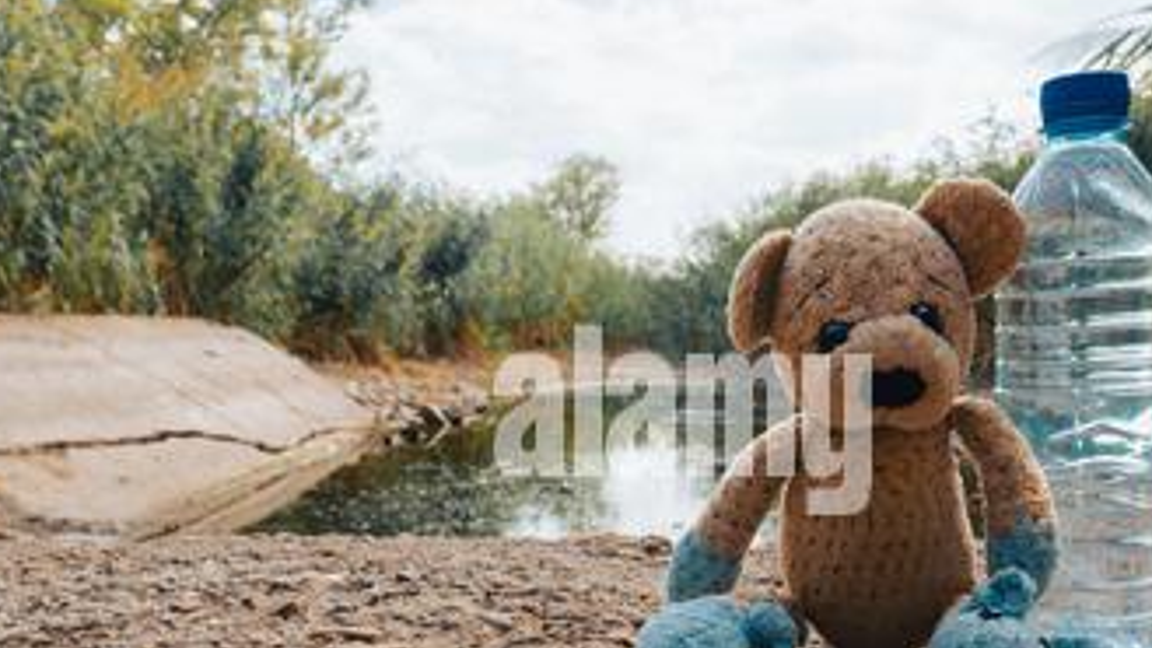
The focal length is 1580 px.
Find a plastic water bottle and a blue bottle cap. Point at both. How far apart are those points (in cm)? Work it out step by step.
Plastic water bottle: at (1101, 369), depth ≈ 69.3 cm
Blue bottle cap: at (1087, 103), depth ≈ 53.3 cm
Offset across the image ≈ 9.3 cm
Depth offset = 69.3 − 53.3 = 16.0 cm
Straight-line distance = √(offset across the image² + depth offset²) = √(9.3² + 16.0²) = 18.5 cm
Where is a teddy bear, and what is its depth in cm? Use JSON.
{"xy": [912, 488], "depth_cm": 50.1}
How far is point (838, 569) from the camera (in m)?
0.506
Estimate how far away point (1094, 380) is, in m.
0.690
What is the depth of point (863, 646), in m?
0.521
